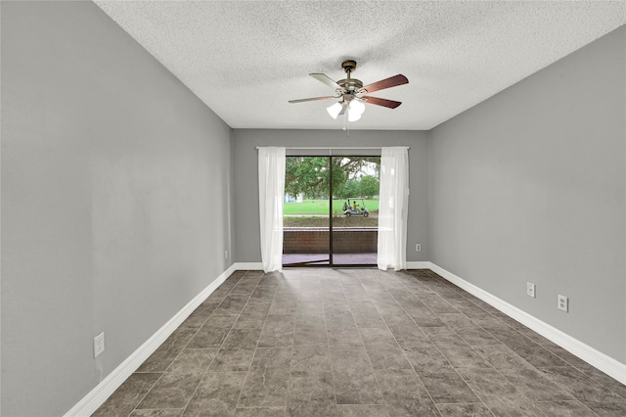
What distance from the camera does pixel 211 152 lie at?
12.4 ft

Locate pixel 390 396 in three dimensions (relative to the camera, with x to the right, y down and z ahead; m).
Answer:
(0.49, 1.19, 1.79)

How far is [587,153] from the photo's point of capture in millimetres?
2172

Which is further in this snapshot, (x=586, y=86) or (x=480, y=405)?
(x=586, y=86)

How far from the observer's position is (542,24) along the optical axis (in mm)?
1908

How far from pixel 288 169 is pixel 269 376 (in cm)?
416

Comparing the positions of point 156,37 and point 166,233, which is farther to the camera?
point 166,233

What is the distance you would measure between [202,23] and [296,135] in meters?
2.93

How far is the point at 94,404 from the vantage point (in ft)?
5.49

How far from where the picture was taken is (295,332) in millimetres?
2656

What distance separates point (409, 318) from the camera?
2.95 meters

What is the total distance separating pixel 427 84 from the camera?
9.59 feet

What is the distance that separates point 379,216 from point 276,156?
2034 mm

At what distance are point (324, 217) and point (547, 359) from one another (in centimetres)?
535

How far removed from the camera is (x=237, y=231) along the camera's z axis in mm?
4828

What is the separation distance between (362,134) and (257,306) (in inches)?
127

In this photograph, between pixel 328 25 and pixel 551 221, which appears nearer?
pixel 328 25

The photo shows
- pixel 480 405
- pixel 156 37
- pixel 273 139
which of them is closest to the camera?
pixel 480 405

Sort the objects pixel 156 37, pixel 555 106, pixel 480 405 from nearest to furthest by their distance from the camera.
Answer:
pixel 480 405 < pixel 156 37 < pixel 555 106

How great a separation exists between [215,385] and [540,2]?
3.16 metres

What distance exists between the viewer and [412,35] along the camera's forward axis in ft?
6.67

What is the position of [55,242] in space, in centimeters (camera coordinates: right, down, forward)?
(-129, 17, 141)

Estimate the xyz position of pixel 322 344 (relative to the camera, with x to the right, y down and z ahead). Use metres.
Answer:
(0.08, 1.17, 2.45)
